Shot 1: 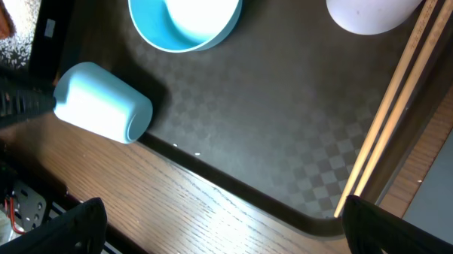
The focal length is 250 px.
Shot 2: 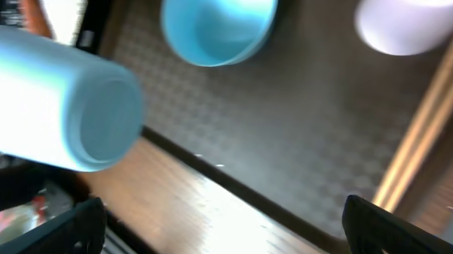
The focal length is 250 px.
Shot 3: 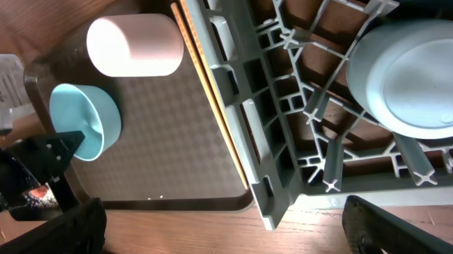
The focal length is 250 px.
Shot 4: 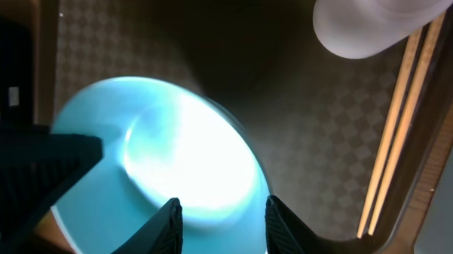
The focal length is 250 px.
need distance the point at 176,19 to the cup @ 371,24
about 175mm
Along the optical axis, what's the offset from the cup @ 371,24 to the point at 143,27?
about 99mm
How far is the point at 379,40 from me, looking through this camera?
about 174mm
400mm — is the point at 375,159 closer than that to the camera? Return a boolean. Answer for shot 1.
true
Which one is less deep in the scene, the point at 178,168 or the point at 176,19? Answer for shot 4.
the point at 178,168
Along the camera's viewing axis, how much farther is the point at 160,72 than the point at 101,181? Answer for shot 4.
about 105mm
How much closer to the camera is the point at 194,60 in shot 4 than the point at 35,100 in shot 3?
201mm
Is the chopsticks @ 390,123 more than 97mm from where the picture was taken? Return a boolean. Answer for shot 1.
true
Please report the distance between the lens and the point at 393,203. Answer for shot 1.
about 232mm
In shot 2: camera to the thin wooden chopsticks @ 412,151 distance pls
about 220mm
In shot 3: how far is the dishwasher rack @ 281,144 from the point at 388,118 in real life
about 122mm
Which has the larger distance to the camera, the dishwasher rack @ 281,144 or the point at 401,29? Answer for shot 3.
the dishwasher rack @ 281,144
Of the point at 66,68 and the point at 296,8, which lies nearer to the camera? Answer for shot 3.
the point at 296,8
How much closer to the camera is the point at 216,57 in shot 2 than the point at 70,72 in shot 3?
111mm
